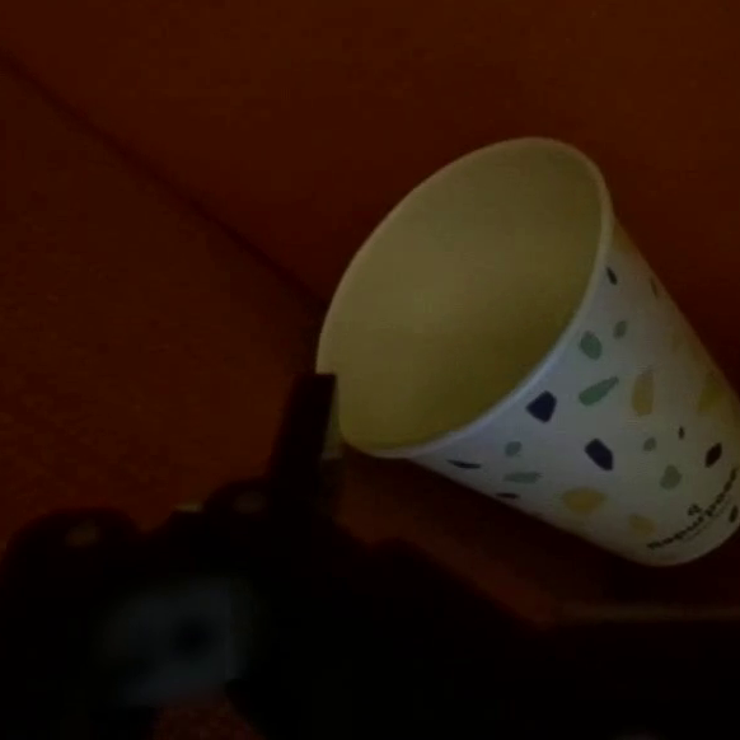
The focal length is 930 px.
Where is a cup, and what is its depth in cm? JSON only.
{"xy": [656, 411], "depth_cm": 22.4}
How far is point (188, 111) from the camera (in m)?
0.245
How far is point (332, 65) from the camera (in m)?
0.242
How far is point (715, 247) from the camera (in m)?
0.286
